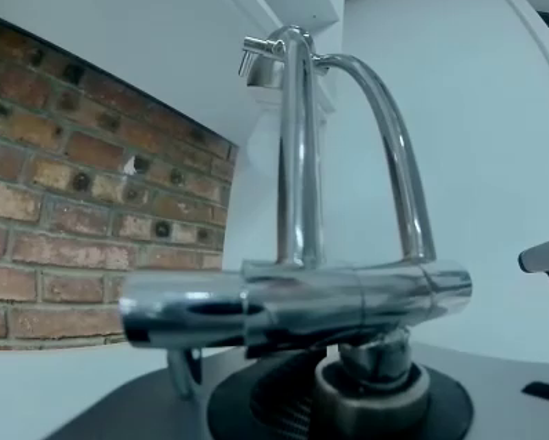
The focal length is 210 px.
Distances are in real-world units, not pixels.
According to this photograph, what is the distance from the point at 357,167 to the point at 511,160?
0.482 metres

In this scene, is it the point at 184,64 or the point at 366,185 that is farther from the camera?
the point at 366,185

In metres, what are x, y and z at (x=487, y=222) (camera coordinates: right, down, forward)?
(0.543, 0.006, 0.360)

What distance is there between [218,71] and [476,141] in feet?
2.219

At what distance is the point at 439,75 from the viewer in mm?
492

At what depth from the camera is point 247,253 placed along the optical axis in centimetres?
43.1

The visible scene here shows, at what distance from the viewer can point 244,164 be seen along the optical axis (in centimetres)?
48.9

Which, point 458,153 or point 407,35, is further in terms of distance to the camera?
point 407,35

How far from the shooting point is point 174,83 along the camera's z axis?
1.024 feet

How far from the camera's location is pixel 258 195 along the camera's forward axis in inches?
17.27

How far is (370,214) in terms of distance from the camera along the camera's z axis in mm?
587

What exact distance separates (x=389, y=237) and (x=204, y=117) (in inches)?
22.03

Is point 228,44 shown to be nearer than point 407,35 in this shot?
Yes

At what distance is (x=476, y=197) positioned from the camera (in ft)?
1.274

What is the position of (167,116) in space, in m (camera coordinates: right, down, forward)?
(-0.242, -0.221, 0.428)

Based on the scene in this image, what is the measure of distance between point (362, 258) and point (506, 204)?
0.451 meters

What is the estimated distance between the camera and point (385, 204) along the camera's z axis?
0.561m

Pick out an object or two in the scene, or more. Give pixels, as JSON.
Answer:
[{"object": "chrome crossbar", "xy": [300, 293]}, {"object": "brick wall", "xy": [24, 213]}]
